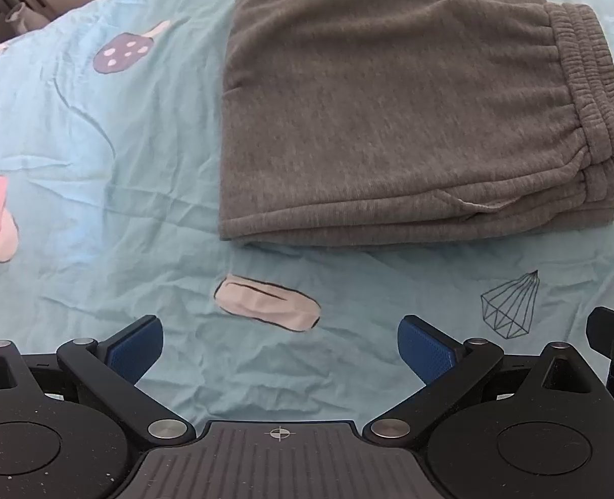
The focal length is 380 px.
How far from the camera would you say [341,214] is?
0.791 ft

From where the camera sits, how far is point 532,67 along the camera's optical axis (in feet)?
0.774

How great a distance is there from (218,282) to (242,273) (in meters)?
0.021

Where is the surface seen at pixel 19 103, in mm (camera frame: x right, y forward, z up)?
(-378, 365, 189)

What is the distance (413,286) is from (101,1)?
56.1 centimetres

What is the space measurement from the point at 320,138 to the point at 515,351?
21.8 centimetres

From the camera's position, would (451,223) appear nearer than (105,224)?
Yes

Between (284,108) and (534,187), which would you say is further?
(284,108)

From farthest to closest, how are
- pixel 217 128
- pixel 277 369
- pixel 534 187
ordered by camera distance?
1. pixel 217 128
2. pixel 277 369
3. pixel 534 187

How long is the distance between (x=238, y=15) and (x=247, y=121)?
0.110m

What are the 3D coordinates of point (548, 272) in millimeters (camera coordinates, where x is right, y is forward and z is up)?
(193, 257, -21)

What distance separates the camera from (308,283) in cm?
28.0

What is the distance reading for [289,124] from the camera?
0.916 ft

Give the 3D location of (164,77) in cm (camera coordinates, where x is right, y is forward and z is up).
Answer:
(-14.6, 34.4, 17.8)

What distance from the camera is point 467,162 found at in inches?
9.49

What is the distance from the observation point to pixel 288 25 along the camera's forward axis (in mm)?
268

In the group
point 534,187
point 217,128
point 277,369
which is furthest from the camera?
point 217,128

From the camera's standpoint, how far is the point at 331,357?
26.4 centimetres

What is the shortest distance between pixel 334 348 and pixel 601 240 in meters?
0.246

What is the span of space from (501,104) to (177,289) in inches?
11.73

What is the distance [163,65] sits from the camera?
1.142 ft

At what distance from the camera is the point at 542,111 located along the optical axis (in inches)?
9.25

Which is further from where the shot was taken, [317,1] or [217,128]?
[217,128]
